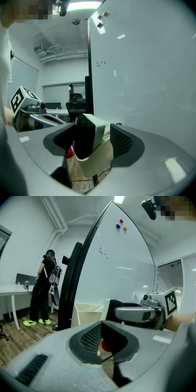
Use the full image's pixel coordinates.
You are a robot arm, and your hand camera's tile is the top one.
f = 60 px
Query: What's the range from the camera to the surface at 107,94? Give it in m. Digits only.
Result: 0.156
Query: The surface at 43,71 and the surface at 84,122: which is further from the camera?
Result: surface at 43,71
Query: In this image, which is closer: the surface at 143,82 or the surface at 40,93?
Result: surface at 143,82
